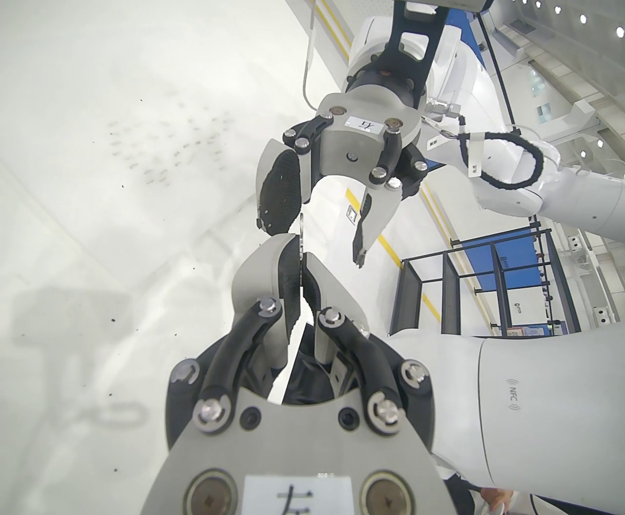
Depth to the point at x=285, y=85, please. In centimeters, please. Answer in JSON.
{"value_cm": 37.5}
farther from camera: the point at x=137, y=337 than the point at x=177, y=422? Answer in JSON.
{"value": true}
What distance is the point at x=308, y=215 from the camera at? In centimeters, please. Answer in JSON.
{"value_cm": 36.7}
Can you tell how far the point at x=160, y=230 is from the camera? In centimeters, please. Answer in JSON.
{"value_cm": 20.3}
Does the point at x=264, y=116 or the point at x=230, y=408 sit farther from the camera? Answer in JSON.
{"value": "point at x=264, y=116"}
